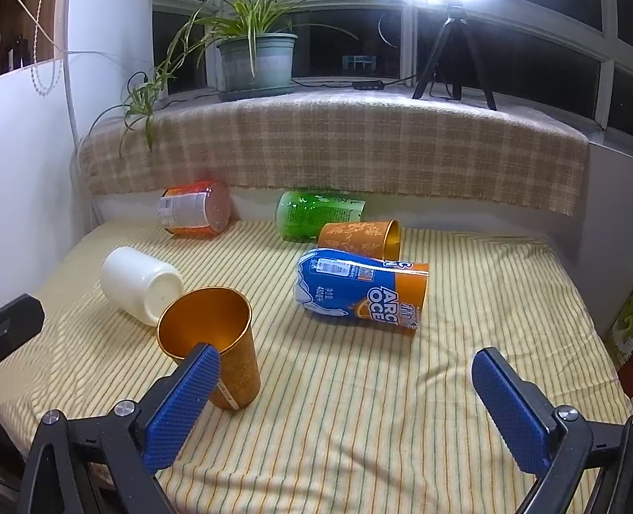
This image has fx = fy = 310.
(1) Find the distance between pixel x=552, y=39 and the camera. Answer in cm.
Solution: Around 67.4 cm.
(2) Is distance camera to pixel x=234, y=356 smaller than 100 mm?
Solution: No.
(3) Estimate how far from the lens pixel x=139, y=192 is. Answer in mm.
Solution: Around 507 mm.
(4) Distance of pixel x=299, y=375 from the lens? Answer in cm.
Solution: Around 25.2 cm.
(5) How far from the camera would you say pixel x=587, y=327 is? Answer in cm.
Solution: Around 23.0 cm.
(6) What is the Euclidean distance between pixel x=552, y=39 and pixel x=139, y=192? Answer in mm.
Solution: Around 1438 mm.
